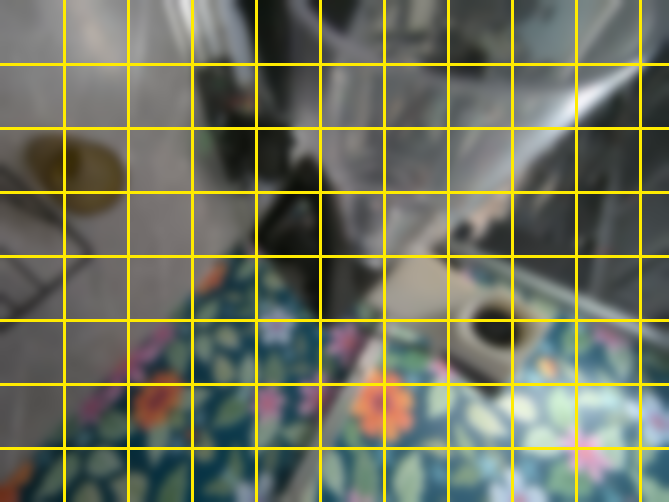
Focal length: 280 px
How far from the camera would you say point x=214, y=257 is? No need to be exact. approx. 24 in
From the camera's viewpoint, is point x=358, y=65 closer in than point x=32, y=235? yes
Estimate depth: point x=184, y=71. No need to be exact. approx. 15 in
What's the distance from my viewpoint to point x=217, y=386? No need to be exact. approx. 21 in
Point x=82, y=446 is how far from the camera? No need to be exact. approx. 18 in
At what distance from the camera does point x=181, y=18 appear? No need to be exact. approx. 14 in
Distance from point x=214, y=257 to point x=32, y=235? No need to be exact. approx. 13 in
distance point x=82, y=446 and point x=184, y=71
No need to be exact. approx. 25 in
